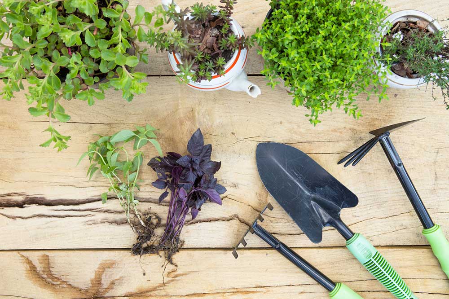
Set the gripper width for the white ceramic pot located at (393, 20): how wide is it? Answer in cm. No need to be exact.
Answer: 10 cm
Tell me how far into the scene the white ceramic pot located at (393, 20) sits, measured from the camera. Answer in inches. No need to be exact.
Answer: 23 in
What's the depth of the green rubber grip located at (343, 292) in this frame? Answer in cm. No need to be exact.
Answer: 63 cm
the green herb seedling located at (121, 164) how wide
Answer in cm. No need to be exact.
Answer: 11 cm
